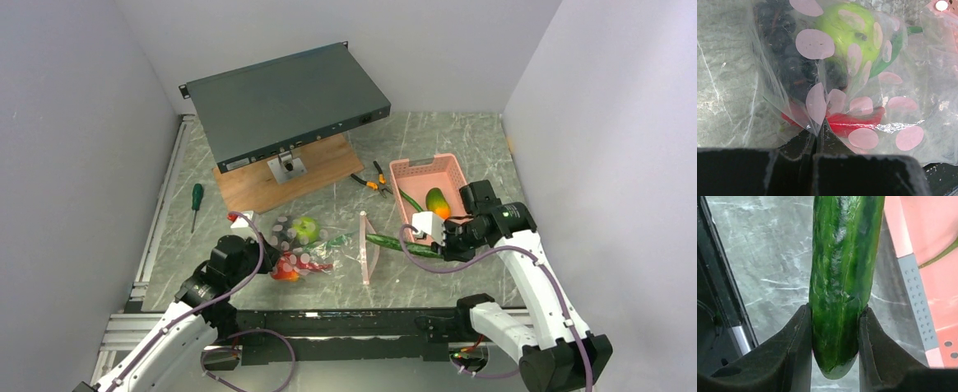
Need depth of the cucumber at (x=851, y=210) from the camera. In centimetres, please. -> 11.3 cm
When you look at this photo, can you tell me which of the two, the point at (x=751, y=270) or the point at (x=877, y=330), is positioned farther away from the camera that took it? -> The point at (x=751, y=270)
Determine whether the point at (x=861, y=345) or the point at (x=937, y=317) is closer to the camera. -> The point at (x=861, y=345)
